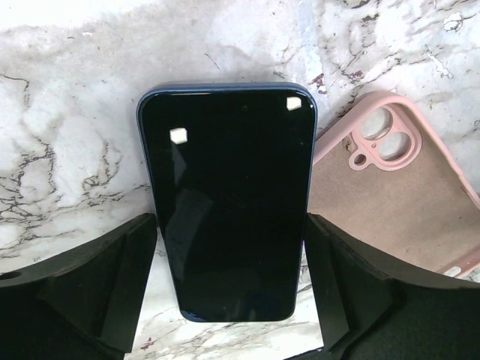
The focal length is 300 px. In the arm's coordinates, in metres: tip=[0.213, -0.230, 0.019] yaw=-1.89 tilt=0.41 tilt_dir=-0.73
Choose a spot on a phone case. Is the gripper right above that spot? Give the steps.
Phone case: pixel (410, 205)
Spot straight below the gripper: (229, 220)
Offset right in the image ≈ 0.110 m
Offset up in the image ≈ -0.007 m (as if seen from straight overhead; perspective puts the point's pixel above the landing spot)
Image right, in the arm's axes = (cos(yaw), sin(yaw)) = (cos(-1.89), sin(-1.89)) = (-0.314, -0.949)
Image up, in the arm's axes = (-sin(yaw), cos(yaw)) = (0.949, -0.314)
Move = offset right × image right + offset up × image up = 0.110 × (-0.314, -0.949) + (-0.007) × (0.949, -0.314) = (-0.041, -0.102) m
Goal = tip + move = (0.213, -0.230) + (-0.041, -0.102) = (0.172, -0.332) m
Length of the move = √((-0.041)² + (-0.102)²) = 0.110 m
Lined up (within 0.02 m)? 0.110 ≥ 0.02, so no
